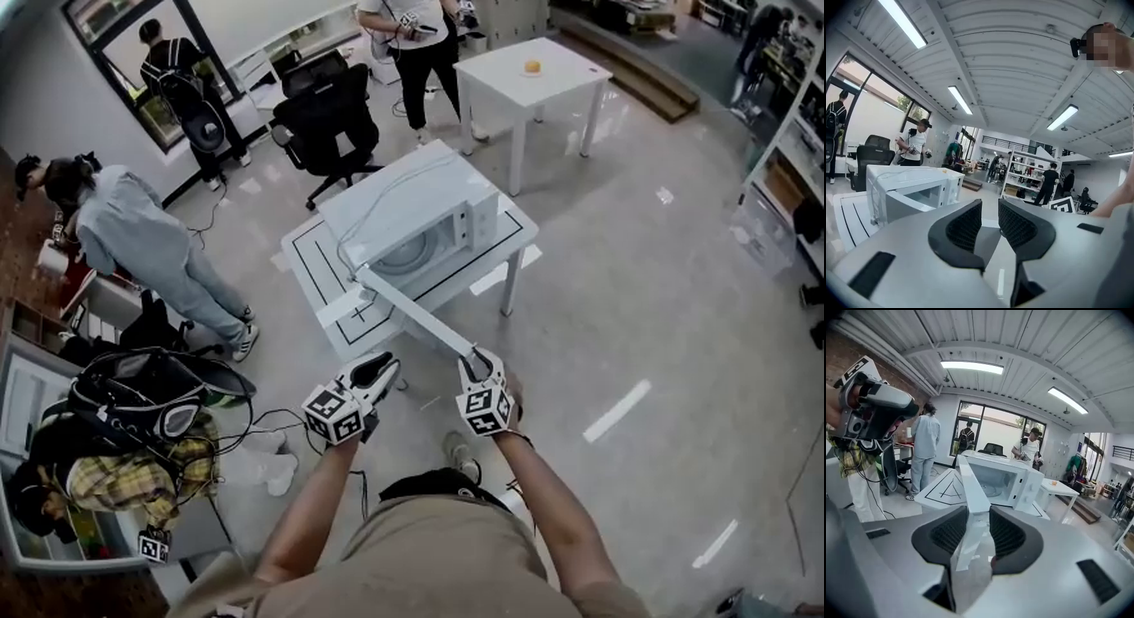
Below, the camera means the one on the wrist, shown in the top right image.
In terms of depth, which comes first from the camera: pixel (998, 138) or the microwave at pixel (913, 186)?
microwave at pixel (913, 186)
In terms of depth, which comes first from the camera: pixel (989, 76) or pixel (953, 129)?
pixel (989, 76)
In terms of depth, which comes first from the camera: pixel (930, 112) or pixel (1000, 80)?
pixel (1000, 80)
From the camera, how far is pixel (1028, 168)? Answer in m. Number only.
3.47
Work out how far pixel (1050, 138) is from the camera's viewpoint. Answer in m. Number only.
3.39
